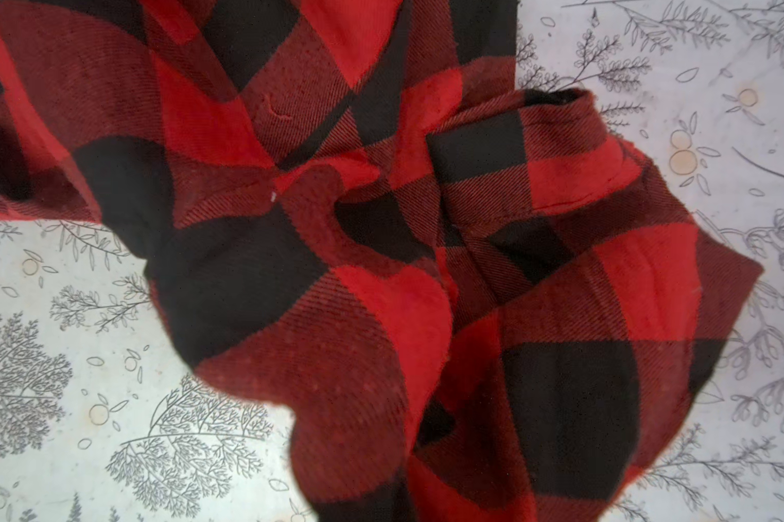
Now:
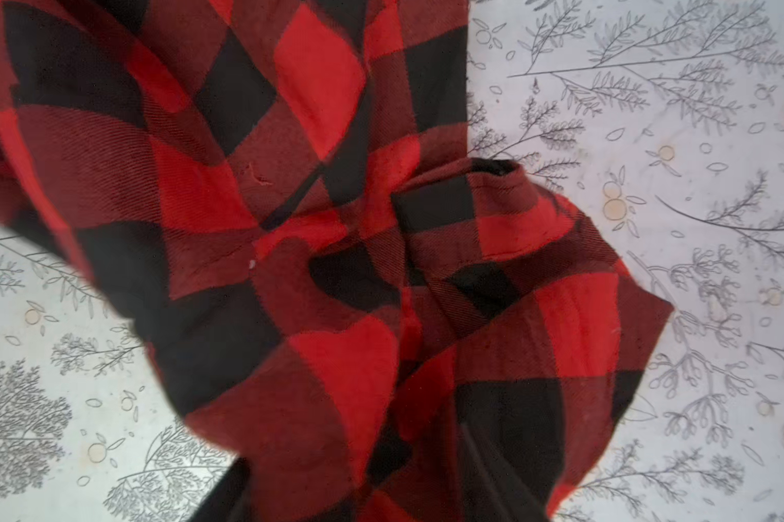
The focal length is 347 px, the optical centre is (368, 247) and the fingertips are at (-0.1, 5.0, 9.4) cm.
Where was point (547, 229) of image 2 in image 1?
[612, 175]
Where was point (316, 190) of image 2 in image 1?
[344, 124]
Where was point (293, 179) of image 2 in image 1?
[316, 112]
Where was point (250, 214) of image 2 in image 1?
[266, 152]
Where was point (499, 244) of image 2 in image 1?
[554, 192]
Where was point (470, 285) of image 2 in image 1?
[514, 245]
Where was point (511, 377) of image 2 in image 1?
[572, 339]
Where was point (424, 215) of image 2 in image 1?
[466, 160]
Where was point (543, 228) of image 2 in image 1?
[608, 173]
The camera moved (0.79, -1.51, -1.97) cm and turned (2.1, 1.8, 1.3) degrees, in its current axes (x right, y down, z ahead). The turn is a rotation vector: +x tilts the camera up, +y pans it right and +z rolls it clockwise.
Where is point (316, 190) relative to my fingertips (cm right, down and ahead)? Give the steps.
Match in image 1: (344, 124)
Lens distortion: small
Without the rotation = (344, 124) rotated by (-2.1, -1.8, -1.3) degrees = (331, 139)
Shift in y = 139 − 190 = -51 px
Pixels from centre = 139 − 247 = -108 px
Depth = (focal length × move down − pixels from centre × move ahead) ÷ shift = (347 × (-1.51) − (-108) × (-1.97)) ÷ (-51) = (-523.97 − 212.76) ÷ (-51) = -736.73 ÷ (-51) = 14.4 cm
Right of the camera ≈ -2.2 cm
Down from the camera ≈ -2.2 cm
Offset = (right, down, depth) − fingertips = (-2.2, -2.2, 14.4) − (-0.1, 5.0, 9.4) = (-2.1, -7.2, 5.0) cm
Between the fingers? no
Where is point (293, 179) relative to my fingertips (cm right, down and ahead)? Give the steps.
Match in image 1: (316, 112)
Lens distortion: small
Without the rotation = (316, 112) rotated by (-2.1, -1.8, -1.3) degrees = (303, 127)
Shift in y = 127 − 179 = -52 px
Pixels from centre = 127 − 247 = -120 px
Depth = (focal length × move down − pixels from centre × move ahead) ÷ shift = (347 × (-1.51) − (-120) × (-1.97)) ÷ (-52) = (-523.97 − 236.4) ÷ (-52) = -760.37 ÷ (-52) = 14.6 cm
Right of the camera ≈ -3.1 cm
Down from the camera ≈ -2.7 cm
Offset = (right, down, depth) − fingertips = (-3.1, -2.7, 14.6) − (-0.1, 5.0, 9.4) = (-3.0, -7.7, 5.2) cm
Between the fingers? no
